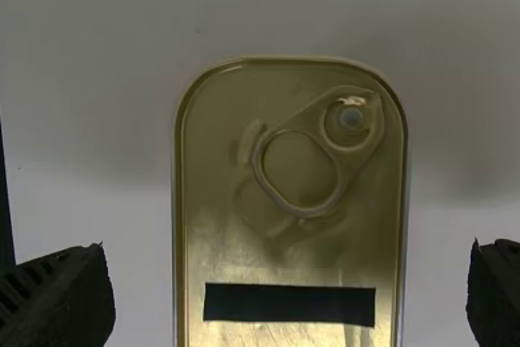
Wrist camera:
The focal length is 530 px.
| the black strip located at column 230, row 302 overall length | 0.042 m |
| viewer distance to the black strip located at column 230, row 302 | 0.132 m |
